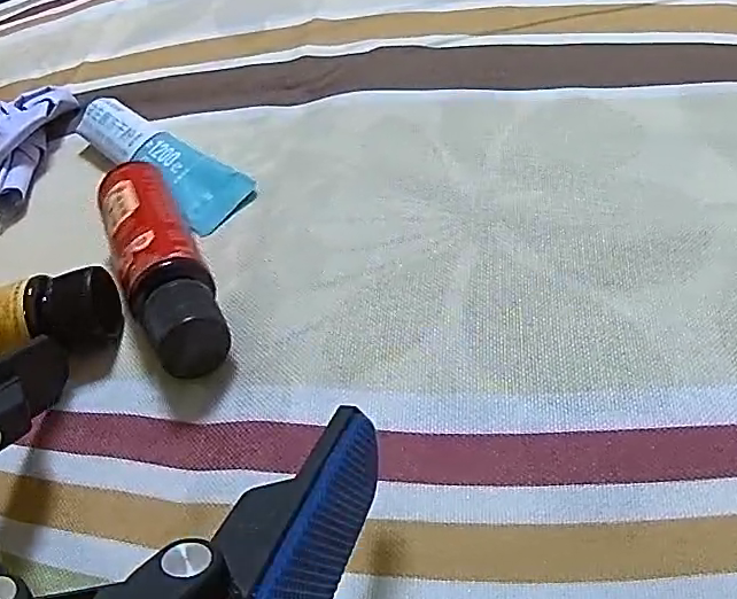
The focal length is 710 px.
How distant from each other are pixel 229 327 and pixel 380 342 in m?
0.036

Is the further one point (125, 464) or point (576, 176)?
point (576, 176)

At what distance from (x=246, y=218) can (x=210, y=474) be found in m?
0.081

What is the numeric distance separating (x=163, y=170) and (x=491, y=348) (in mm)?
124

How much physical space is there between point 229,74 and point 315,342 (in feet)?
0.471

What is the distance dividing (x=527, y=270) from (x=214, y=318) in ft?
0.248

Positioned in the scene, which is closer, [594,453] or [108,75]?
[594,453]

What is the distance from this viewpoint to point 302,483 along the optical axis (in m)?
0.096

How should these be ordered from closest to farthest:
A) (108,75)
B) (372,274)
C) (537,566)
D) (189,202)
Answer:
(537,566) → (372,274) → (189,202) → (108,75)

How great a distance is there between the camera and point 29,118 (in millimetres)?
250

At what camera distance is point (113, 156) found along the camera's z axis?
0.235m

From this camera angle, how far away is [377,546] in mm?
132

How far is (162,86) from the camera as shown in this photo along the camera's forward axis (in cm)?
27.4

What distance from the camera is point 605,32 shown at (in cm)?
23.2

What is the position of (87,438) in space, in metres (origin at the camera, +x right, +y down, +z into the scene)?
(-0.072, 0.035, 0.166)

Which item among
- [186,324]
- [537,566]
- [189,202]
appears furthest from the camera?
[189,202]

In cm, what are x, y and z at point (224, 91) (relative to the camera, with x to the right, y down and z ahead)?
(-5.7, -7.6, 25.8)

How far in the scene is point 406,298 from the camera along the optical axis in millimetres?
171

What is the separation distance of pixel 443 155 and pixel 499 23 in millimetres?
80

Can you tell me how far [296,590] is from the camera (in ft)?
0.268

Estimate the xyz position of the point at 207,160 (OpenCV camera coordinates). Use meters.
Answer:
(-0.052, -0.042, 0.218)

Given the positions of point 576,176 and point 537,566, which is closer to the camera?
point 537,566

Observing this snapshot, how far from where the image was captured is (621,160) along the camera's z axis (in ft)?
0.612
